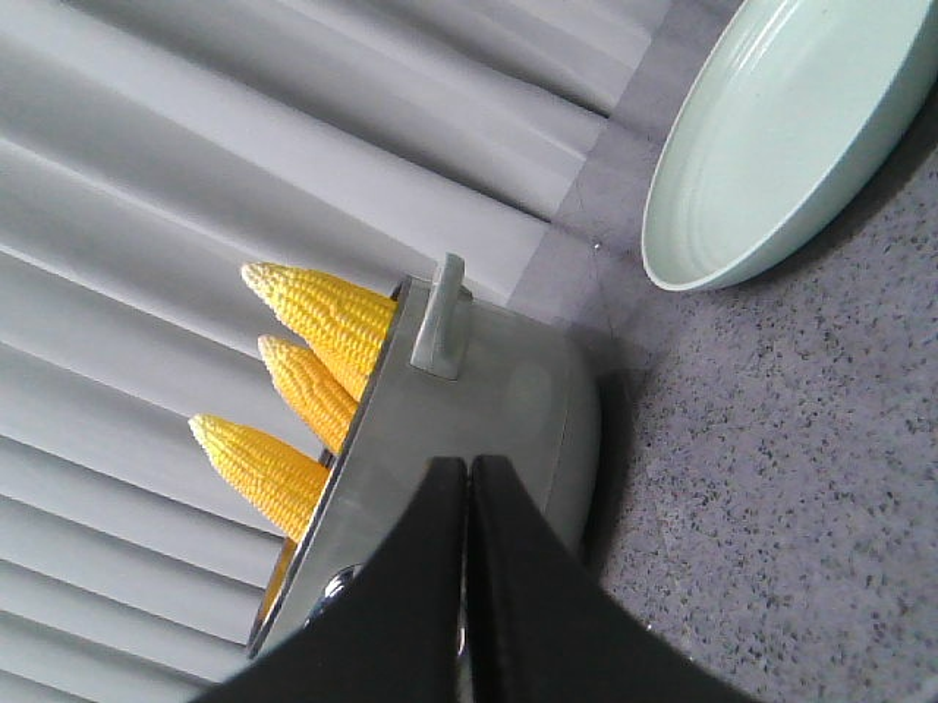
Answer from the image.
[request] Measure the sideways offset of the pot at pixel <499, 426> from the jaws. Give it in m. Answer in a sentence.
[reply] In the left-right direction, the pot at pixel <499, 426> is displaced from the claw by 0.017 metres right.
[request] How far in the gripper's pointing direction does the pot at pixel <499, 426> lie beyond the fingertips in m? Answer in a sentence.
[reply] The approach depth from the fingertips to the pot at pixel <499, 426> is about 0.207 metres.
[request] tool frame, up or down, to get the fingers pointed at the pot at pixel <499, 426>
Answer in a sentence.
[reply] For pointing at the pot at pixel <499, 426>, the required vertical shift in the end effector's frame is down.
